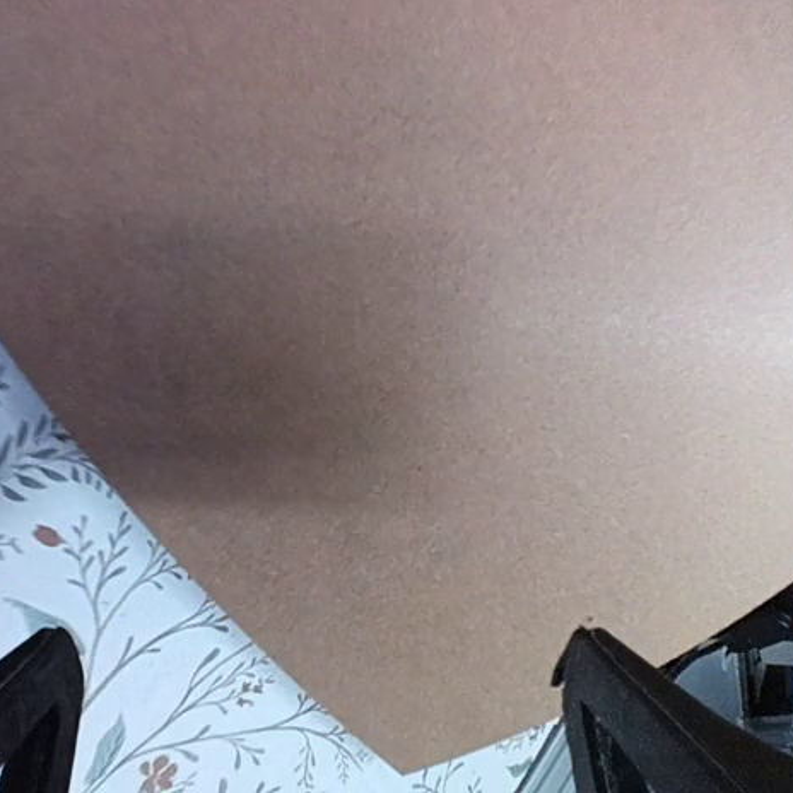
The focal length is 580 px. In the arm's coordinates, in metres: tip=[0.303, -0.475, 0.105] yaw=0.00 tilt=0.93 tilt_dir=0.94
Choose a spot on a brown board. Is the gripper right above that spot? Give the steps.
Brown board: pixel (445, 296)
Where the gripper would land: (117, 597)
Offset right in the image ≈ 0.039 m
Offset up in the image ≈ 0.080 m
Image right, in the arm's axes = (cos(yaw), sin(yaw)) = (cos(0.00), sin(0.00)) = (1.000, 0.000)
Image up, in the arm's axes = (-sin(yaw), cos(yaw)) = (0.000, 1.000)
Move = offset right * image right + offset up * image up = 0.039 * (1.000, 0.000) + 0.080 * (0.000, 1.000) = (0.039, 0.080) m
Goal = tip + move = (0.303, -0.475) + (0.039, 0.080) = (0.342, -0.395) m
Distance to move = sqrt(0.039^2 + 0.080^2) = 0.089 m
Lined up (within 0.02 m)? 0.089 >= 0.02, so no
